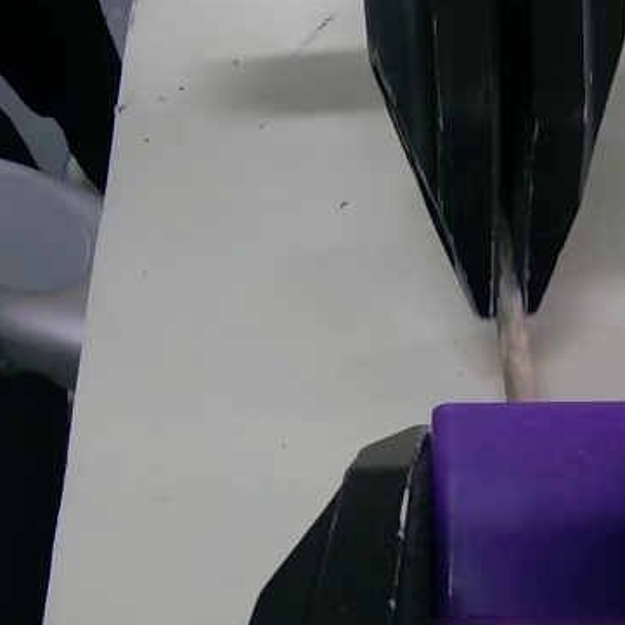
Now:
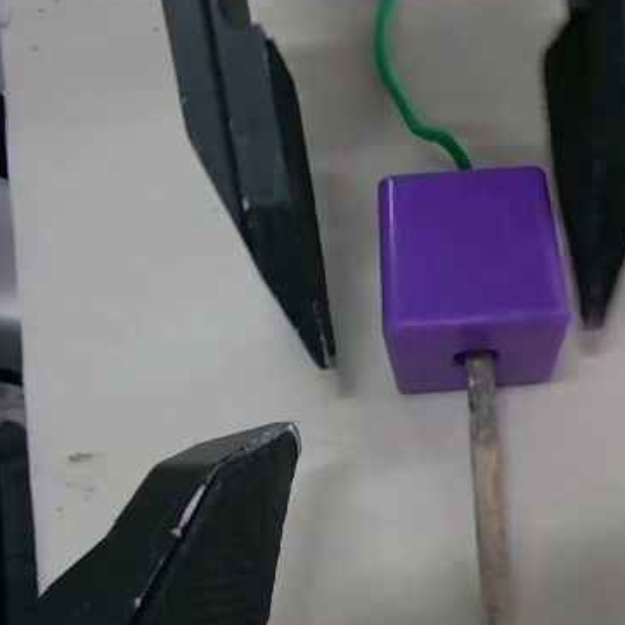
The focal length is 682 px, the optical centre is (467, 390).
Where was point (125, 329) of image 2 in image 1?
[174, 491]
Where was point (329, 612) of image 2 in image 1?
out of view
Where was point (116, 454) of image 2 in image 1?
out of view
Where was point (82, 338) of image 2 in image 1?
[126, 493]
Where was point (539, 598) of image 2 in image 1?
out of view
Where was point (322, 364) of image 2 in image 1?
moved
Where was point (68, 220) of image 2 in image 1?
[139, 344]
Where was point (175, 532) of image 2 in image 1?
on the gripper
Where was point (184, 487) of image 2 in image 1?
on the gripper
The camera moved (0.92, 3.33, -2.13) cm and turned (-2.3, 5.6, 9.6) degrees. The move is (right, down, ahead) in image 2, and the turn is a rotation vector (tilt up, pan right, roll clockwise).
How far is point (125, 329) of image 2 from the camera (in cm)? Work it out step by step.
In image 1: (174, 491)
Lens distortion: small
Corrected for the turn = (174, 491) rotated by (2.3, -5.6, -9.6) degrees = (114, 522)
Disparity in y = 522 - 329 = 193 px
Pixels from centre = 522 - 390 = 132 px
Depth = (focal length * move down - pixels from centre * move ahead) / disparity = (682 * 3.33 - 132 * (-2.13)) / 193 = (2271.06 - (-281.16)) / 193 = 2552.22 / 193 = 13.2 cm
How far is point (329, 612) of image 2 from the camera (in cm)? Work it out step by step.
In image 1: out of view, so can't triangulate
Estimated depth ≈ 11.1 cm
